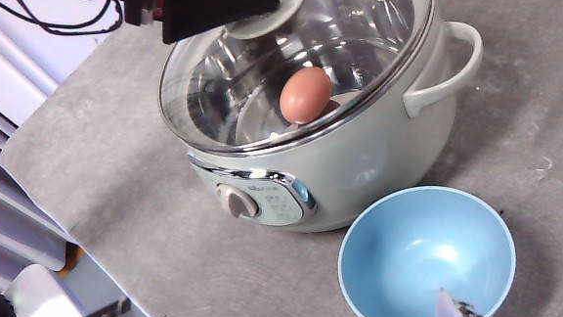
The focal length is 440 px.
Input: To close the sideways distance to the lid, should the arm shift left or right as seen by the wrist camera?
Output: Left
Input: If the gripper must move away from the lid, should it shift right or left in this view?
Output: Right
